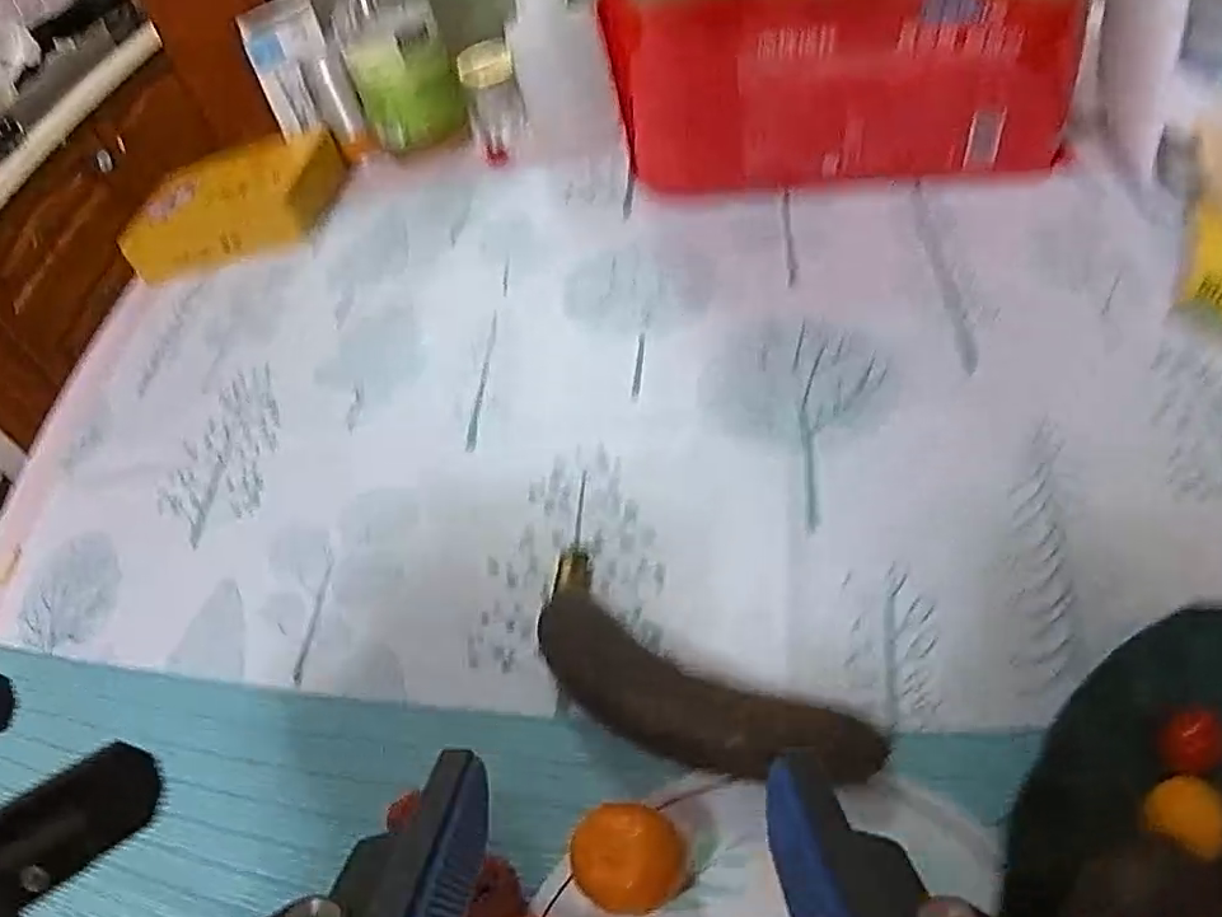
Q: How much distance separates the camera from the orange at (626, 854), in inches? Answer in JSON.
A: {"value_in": 9.3}
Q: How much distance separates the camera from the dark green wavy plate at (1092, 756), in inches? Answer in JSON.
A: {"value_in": 9.1}
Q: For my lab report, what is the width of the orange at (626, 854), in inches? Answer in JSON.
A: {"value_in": 1.5}
